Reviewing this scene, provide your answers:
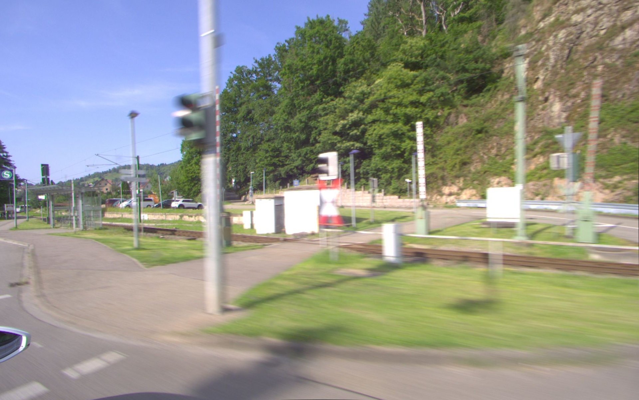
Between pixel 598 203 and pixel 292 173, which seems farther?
pixel 292 173

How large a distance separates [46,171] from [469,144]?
47568mm

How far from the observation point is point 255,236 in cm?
2094

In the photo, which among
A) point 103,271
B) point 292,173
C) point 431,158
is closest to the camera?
point 103,271

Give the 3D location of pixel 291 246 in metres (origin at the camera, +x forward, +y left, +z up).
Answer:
(13.91, 1.20, -1.66)

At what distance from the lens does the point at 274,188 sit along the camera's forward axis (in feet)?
231

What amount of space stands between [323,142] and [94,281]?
39.6 m

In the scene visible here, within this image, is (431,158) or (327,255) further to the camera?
(431,158)

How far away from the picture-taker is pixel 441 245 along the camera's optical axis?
46.8 ft

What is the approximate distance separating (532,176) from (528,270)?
27.1m

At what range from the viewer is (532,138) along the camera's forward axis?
33302mm

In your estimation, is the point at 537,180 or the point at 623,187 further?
the point at 537,180

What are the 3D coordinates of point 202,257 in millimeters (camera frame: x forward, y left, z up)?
(10428, 3752, -1576)

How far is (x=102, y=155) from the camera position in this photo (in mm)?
34705

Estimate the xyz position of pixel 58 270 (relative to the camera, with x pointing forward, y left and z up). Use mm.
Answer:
(7633, 6105, -1448)

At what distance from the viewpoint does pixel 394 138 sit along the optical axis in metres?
42.0

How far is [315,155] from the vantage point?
170 ft

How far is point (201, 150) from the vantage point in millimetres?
4823

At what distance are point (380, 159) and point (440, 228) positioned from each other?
23844 mm

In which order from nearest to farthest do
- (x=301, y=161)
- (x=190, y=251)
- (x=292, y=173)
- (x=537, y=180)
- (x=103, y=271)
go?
1. (x=103, y=271)
2. (x=190, y=251)
3. (x=537, y=180)
4. (x=301, y=161)
5. (x=292, y=173)

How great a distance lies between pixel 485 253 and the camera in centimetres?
1238

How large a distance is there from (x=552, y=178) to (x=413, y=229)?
18.1 m

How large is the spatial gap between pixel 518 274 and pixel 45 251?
47.4 feet
